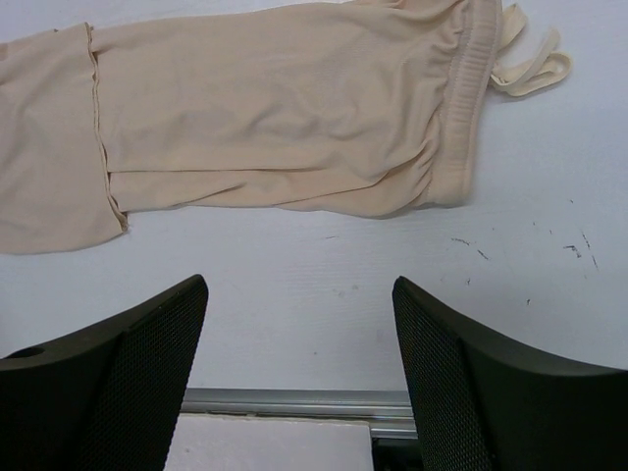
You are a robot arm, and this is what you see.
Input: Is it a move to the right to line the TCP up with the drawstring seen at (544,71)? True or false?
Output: True.
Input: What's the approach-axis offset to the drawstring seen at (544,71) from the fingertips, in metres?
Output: 0.206 metres.
